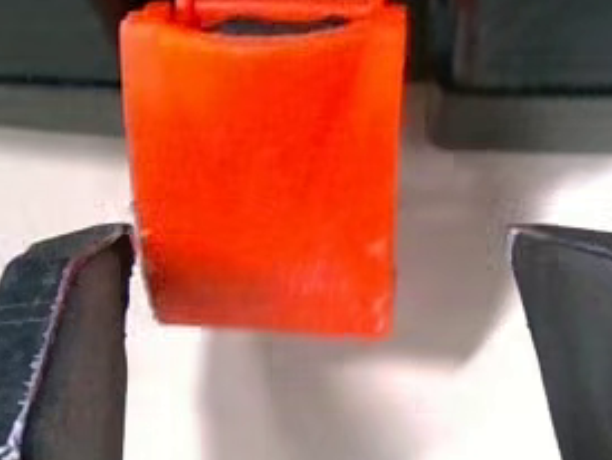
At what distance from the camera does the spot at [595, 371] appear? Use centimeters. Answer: 8.9
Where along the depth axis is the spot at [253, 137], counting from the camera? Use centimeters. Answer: 8.6
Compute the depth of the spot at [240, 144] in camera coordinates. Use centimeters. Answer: 8.6
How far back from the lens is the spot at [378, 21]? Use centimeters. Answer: 8.2
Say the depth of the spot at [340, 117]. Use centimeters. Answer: 8.4
